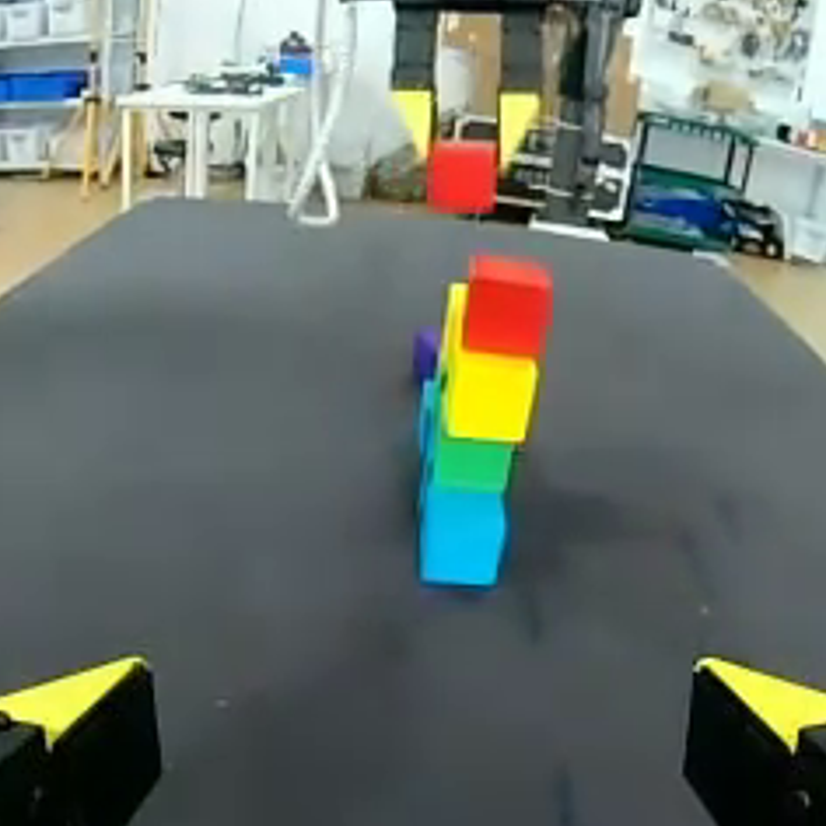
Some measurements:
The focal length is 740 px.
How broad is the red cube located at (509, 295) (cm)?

3.2cm

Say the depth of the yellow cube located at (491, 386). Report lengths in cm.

27.7cm

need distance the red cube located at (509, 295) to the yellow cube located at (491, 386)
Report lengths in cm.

3.5cm

